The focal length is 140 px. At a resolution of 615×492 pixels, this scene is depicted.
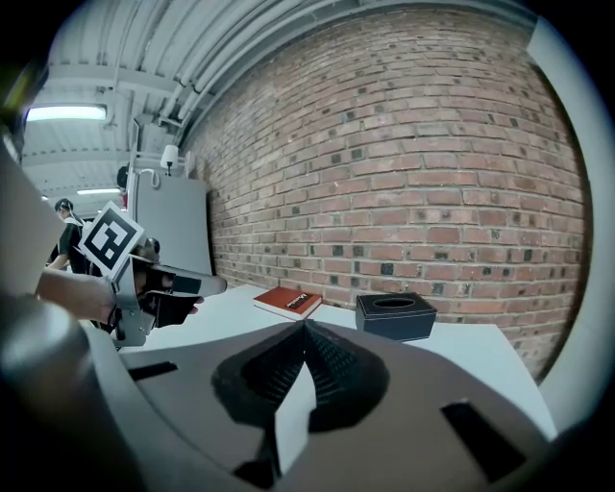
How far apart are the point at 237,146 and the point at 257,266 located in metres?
0.788

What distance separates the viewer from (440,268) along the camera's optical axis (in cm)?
35.7

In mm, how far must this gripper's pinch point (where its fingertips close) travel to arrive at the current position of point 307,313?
423

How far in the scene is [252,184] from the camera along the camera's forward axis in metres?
0.738

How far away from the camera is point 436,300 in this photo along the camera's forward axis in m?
0.366

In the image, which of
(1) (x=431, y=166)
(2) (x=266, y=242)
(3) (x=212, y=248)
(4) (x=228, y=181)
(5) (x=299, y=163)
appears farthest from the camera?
(3) (x=212, y=248)

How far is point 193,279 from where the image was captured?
5.67 inches

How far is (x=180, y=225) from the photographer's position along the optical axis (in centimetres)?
77.8

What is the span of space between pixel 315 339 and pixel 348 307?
49.8 cm

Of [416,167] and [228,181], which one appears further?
[228,181]

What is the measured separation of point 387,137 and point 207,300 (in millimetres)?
1019

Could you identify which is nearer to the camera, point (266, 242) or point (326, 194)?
point (326, 194)

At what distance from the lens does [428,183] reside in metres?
0.349

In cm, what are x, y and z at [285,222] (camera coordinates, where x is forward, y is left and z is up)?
(64.4, 10.0, 11.1)

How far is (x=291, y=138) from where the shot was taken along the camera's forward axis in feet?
1.887

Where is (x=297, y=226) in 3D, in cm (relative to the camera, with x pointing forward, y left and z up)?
(61.4, 4.5, 8.9)

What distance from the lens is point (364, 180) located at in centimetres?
45.1

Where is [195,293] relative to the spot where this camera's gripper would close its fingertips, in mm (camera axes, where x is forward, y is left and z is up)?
(39, 128, -3)

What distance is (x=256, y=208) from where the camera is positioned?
2.421 feet

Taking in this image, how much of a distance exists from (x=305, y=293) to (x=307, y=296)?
0.030m

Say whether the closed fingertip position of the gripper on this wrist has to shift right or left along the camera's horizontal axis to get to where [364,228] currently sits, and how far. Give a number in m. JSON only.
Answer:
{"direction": "right", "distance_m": 0.200}

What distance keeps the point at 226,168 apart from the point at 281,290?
0.902m

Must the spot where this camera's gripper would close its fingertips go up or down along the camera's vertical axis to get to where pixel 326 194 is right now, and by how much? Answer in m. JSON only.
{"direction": "up", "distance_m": 0.252}

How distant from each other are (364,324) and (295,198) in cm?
52.5

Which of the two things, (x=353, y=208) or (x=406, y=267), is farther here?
(x=353, y=208)

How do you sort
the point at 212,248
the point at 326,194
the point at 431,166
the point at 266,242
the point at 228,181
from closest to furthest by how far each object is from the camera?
the point at 431,166 < the point at 326,194 < the point at 266,242 < the point at 228,181 < the point at 212,248

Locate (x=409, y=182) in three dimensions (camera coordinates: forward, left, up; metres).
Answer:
(0.378, -0.319, 0.204)
